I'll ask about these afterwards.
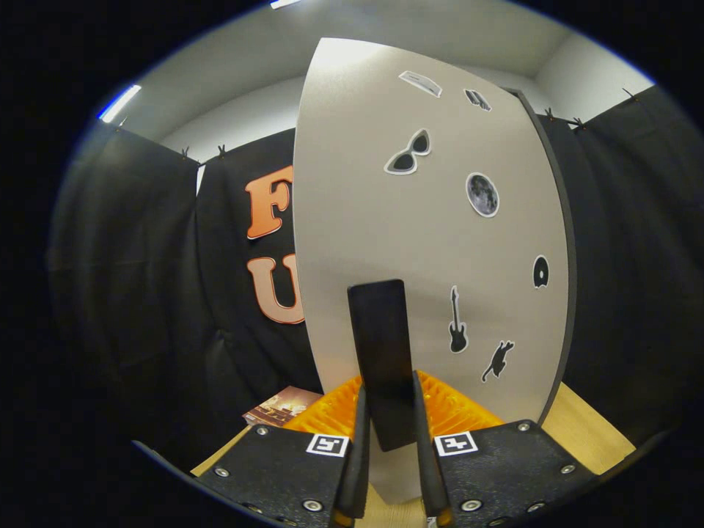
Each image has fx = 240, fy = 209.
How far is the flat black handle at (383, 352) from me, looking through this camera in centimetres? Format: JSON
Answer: {"answer_cm": 14.4}
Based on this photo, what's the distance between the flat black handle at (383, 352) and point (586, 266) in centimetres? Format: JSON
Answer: {"answer_cm": 99.7}
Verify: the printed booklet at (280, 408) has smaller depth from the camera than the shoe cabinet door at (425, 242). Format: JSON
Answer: {"answer": false}
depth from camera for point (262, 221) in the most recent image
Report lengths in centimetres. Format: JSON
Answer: {"answer_cm": 91.3}
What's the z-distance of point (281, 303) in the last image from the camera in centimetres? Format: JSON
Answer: {"answer_cm": 90.6}
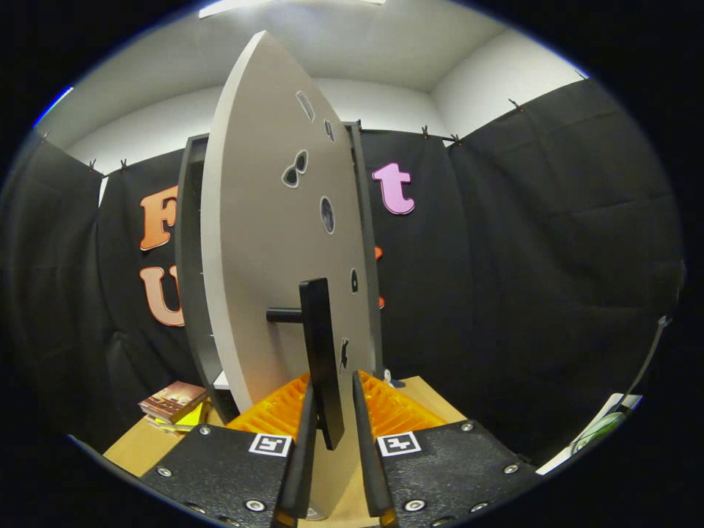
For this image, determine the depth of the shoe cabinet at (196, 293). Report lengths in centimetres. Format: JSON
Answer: {"answer_cm": 41.7}
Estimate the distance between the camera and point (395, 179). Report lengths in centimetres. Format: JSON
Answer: {"answer_cm": 99.8}
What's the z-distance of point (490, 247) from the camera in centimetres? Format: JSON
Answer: {"answer_cm": 95.2}
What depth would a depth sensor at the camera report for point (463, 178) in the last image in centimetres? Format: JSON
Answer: {"answer_cm": 105.1}
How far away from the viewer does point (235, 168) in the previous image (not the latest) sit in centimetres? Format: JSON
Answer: {"answer_cm": 96.2}
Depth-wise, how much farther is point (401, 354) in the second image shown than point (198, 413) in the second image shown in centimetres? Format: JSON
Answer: {"answer_cm": 46.8}
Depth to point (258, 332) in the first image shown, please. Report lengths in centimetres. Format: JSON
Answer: {"answer_cm": 94.9}
